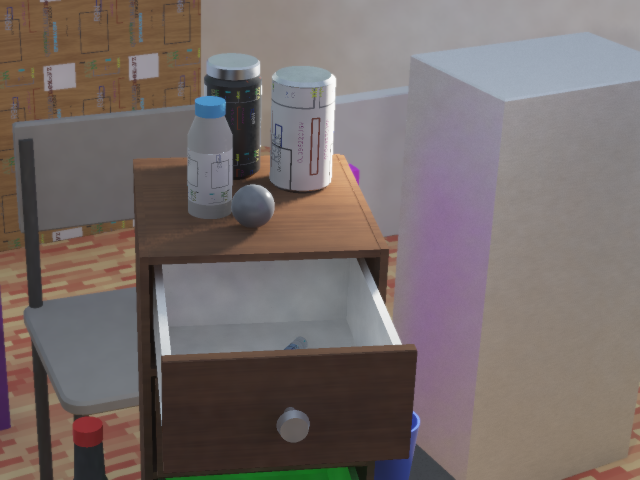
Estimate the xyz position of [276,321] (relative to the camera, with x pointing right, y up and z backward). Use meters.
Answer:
(-0.045, -0.085, -1.334)

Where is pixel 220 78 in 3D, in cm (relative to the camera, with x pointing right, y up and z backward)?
(-10.3, 16.8, -132.7)

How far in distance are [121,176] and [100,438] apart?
52.72 inches

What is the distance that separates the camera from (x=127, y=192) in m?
2.582

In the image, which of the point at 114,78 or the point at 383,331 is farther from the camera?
the point at 114,78

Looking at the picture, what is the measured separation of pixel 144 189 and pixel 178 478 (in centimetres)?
35.6

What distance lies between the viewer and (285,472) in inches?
58.98

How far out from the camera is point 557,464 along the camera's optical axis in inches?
113.12

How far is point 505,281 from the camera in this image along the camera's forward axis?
2.567 m

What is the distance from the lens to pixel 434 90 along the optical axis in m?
2.580

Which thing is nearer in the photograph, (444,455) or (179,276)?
(179,276)

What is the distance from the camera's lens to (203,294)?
1308 millimetres

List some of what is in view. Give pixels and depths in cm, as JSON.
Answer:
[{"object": "can", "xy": [302, 128], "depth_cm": 131.5}, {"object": "bottle", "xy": [210, 160], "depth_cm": 125.3}]

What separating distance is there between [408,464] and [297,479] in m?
0.220

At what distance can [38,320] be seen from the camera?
254.4 cm

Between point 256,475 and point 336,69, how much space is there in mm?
3201

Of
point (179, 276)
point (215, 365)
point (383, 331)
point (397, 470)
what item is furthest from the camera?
point (397, 470)

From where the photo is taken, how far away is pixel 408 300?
2814 mm
